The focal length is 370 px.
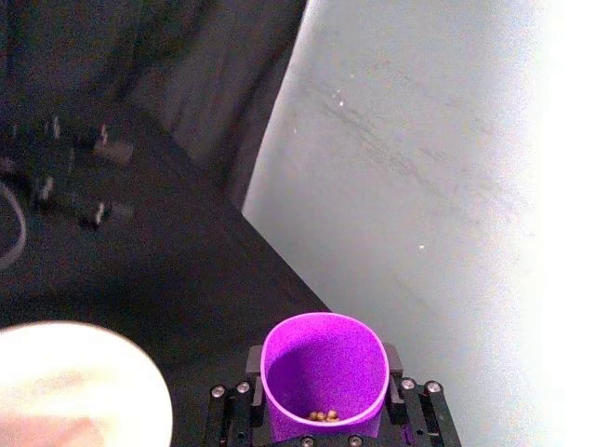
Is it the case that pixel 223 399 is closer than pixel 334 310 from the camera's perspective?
Yes

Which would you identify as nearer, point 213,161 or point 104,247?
point 104,247

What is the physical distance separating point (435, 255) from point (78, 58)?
764mm

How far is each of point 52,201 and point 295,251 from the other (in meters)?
0.66

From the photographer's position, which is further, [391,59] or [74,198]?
[391,59]

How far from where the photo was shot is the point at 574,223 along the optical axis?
54.3cm

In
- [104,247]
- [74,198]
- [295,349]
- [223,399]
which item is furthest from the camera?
[104,247]

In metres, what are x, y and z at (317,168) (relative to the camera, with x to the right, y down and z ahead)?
(0.048, -0.129, 0.845)

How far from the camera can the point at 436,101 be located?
0.66 meters

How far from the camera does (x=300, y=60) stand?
2.785ft

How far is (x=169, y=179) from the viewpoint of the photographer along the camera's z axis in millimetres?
591

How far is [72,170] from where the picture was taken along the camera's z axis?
0.32 metres

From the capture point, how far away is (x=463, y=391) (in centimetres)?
67.9

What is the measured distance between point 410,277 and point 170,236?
46.8 centimetres

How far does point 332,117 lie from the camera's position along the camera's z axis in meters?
0.81

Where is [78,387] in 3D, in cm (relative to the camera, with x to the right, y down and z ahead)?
(-15.5, 11.6, 25.8)

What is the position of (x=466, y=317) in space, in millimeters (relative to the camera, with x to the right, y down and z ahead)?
(307, 168, 660)

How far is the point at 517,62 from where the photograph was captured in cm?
57.1

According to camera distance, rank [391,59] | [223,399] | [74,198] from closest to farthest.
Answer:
[223,399] → [74,198] → [391,59]

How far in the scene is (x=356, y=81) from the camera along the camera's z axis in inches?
29.87

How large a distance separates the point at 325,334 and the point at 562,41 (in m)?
0.62

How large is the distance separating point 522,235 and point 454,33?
362 millimetres

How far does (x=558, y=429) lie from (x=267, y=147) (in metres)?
0.81
